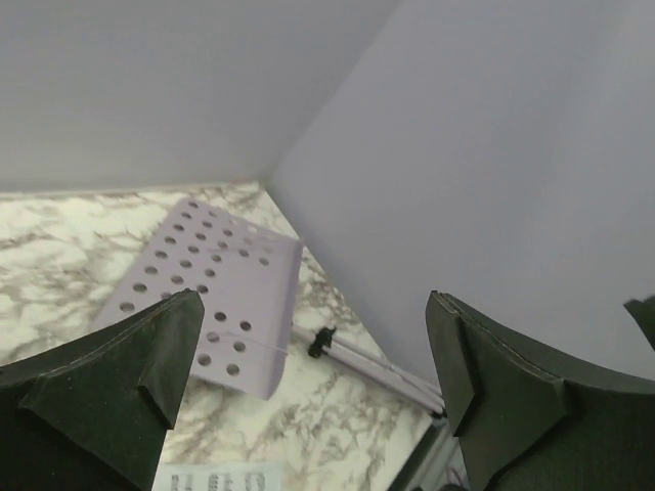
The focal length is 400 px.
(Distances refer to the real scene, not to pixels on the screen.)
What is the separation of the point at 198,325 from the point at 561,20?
0.794m

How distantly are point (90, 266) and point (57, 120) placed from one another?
216mm

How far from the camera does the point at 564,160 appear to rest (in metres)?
0.699

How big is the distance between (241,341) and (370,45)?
67.1 centimetres

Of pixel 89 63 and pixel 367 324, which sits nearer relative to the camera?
pixel 89 63

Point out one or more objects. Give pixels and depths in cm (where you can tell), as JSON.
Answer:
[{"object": "sheet music", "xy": [220, 478]}, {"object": "desk", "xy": [317, 414], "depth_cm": 70.9}]

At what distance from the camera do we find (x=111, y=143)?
0.655 m

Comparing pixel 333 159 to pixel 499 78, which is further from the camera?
pixel 333 159

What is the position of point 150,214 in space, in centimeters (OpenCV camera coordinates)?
(-34.0, -6.8, 75.4)

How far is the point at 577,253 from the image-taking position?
2.334ft

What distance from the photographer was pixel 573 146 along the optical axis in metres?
0.688

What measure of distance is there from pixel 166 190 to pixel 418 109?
1.787 ft

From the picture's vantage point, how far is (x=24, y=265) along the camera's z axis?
21.78 inches

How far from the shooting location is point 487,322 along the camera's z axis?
0.358ft

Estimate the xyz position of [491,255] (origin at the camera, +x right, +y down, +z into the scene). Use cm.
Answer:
(32.0, 0.9, 79.5)

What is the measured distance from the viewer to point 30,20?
447 mm

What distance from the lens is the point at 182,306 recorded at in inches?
5.15

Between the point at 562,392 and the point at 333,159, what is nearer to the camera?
the point at 562,392
